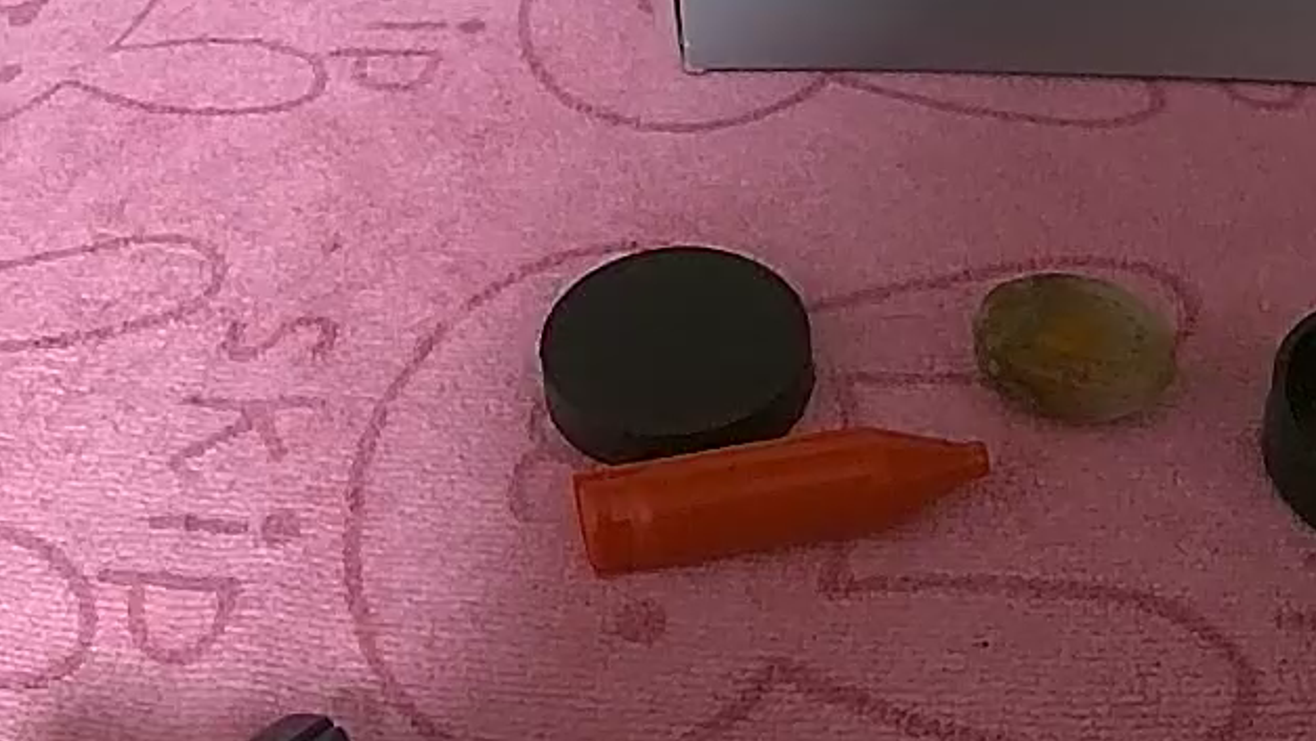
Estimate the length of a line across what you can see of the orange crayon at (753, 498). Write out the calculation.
Real size ≈ 4.7 cm
Edge pixels: (576, 527), (988, 460)
Size in pixels = √((988 − 576)² + (527 − 460)²) = 417 px
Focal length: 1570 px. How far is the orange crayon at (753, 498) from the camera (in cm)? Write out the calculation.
Depth = focal length × real size / size in pixels = 1570 × 4.7 / 417 = 17.7 cm
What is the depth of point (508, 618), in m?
0.17
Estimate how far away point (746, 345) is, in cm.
19.0
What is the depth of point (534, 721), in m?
0.16
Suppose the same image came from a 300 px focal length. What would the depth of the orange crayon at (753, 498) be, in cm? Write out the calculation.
Depth = focal length × real size / size in pixels = 300 × 4.7 / 417 = 3.4 cm
